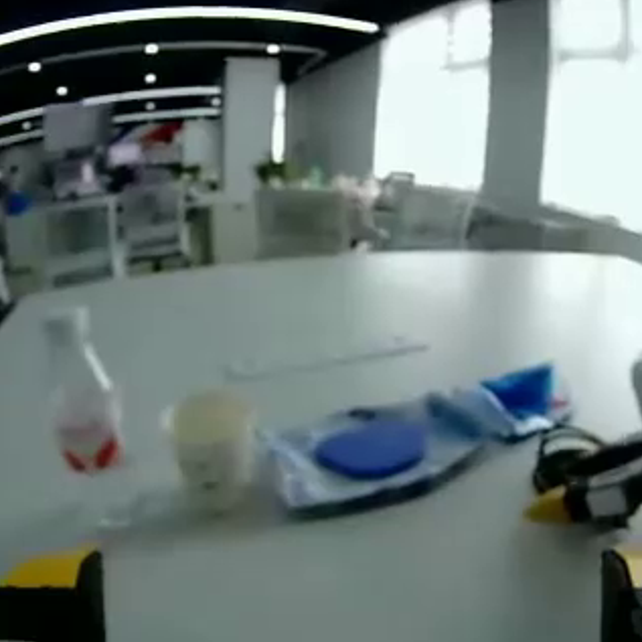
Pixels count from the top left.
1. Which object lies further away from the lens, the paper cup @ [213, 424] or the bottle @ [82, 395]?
The paper cup
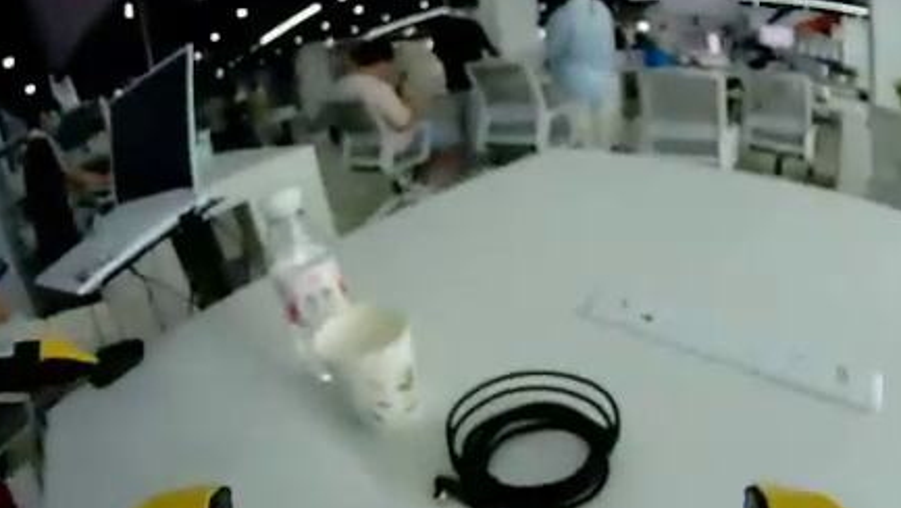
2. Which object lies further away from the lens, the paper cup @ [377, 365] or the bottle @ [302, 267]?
The bottle
